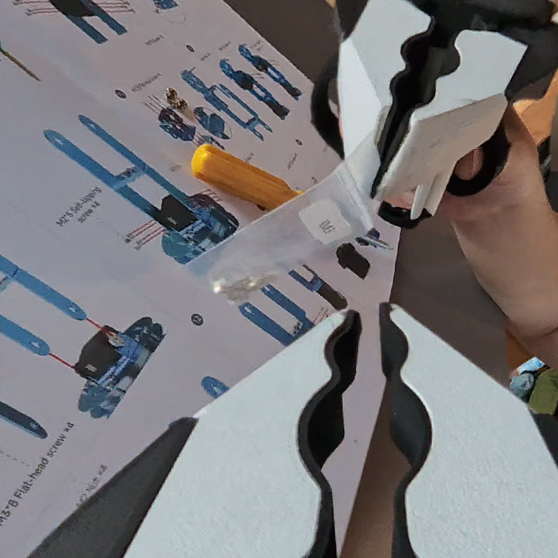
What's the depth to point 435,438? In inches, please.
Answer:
3.3
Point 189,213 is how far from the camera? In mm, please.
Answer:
262
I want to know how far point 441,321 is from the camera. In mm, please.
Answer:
362
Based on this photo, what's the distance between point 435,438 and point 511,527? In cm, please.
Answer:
2.0
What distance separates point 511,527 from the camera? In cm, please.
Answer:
6.6
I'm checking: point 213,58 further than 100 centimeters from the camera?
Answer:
No.
